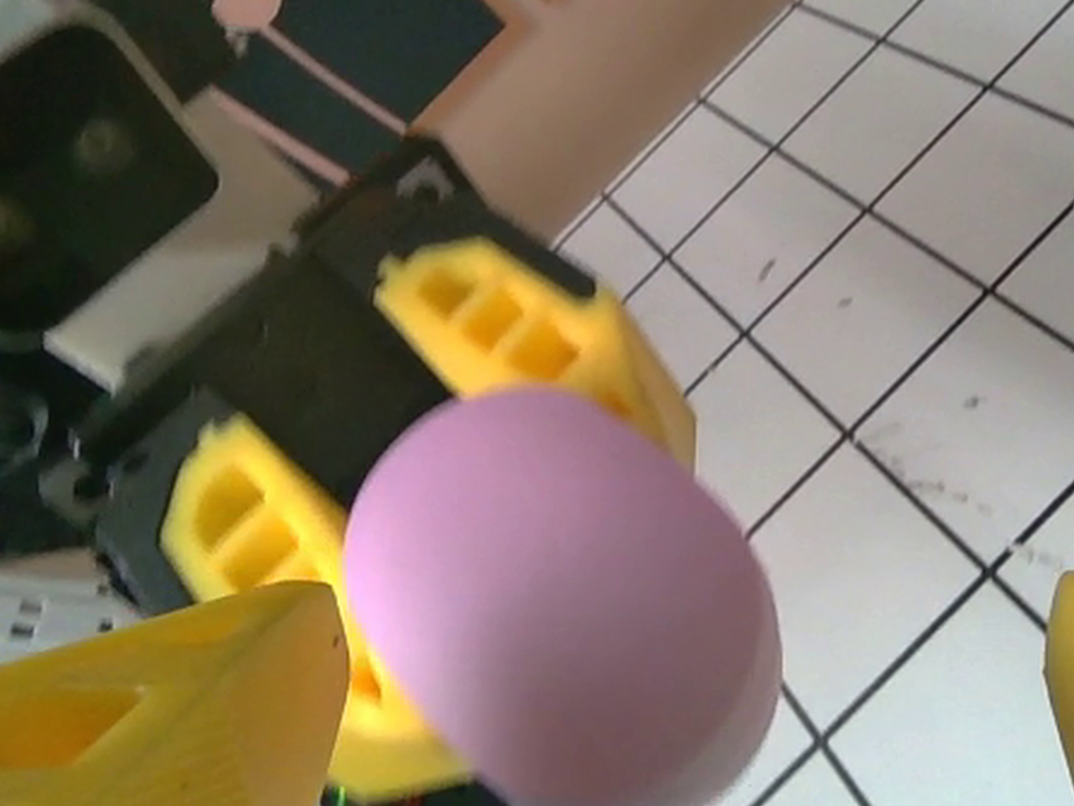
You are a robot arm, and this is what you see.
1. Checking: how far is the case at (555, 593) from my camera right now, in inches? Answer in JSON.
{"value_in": 4.1}
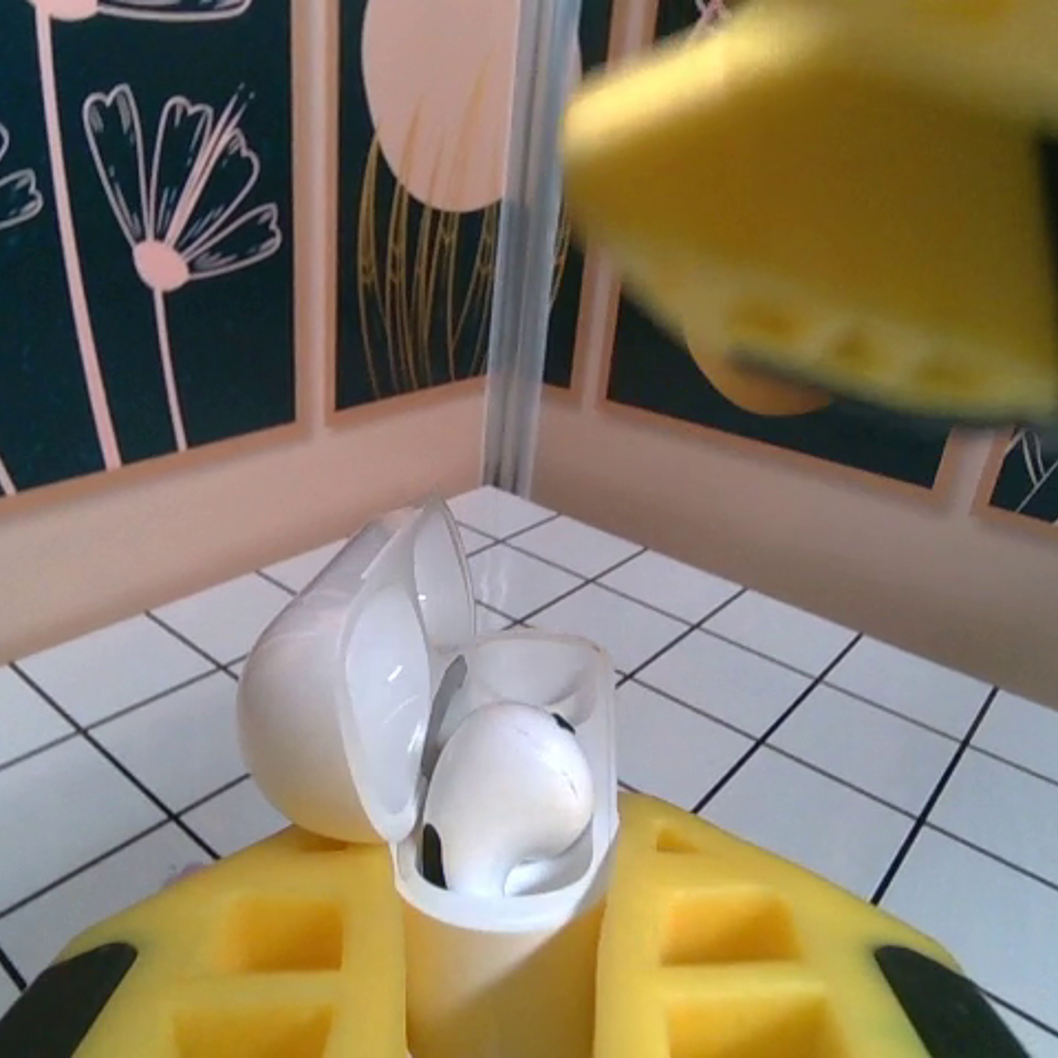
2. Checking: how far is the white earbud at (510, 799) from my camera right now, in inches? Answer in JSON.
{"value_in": 3.0}
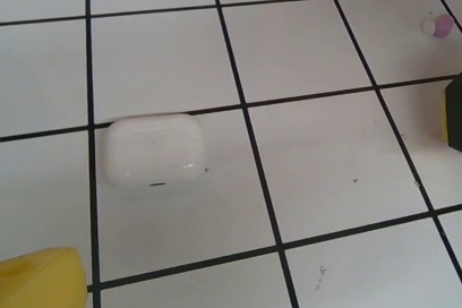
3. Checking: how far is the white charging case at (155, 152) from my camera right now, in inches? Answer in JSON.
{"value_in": 10.4}
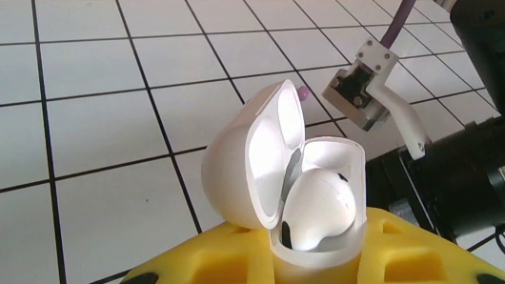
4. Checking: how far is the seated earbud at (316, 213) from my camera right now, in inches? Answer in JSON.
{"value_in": 3.0}
